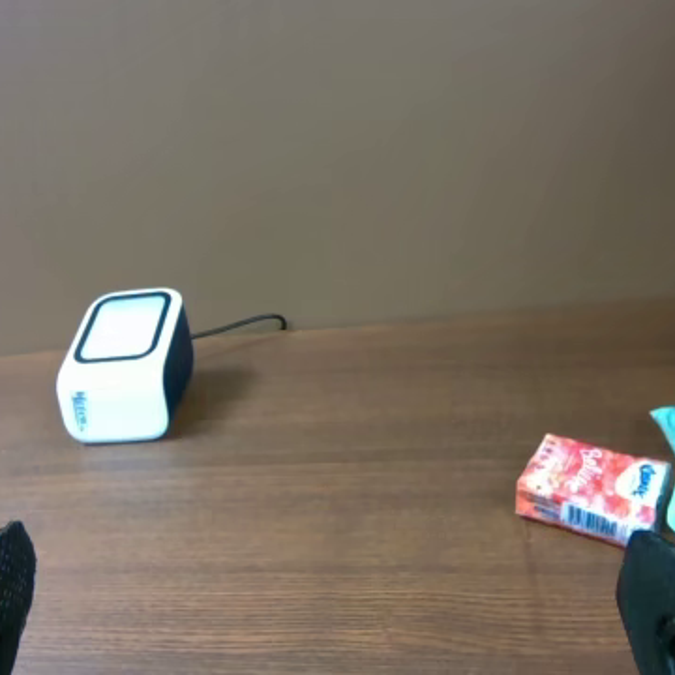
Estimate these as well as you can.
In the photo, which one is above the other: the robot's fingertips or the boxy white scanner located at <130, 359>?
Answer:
the boxy white scanner located at <130, 359>
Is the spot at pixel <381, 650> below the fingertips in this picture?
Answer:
yes
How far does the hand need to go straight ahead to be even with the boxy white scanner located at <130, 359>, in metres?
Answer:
0.360 metres
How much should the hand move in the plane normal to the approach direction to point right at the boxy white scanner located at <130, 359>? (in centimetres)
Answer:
left by 15.8 centimetres / down by 14.7 centimetres
